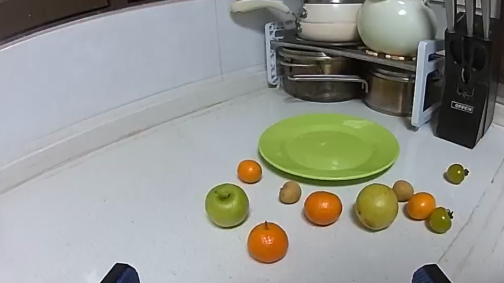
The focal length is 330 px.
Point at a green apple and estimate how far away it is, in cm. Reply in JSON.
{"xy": [227, 204], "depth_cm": 35.3}
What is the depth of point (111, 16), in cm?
51.2
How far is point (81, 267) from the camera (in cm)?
32.2
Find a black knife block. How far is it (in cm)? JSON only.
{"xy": [471, 71], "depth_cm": 45.2}
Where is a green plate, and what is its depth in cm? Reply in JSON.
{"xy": [310, 146], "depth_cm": 52.8}
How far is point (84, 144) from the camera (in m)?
0.557
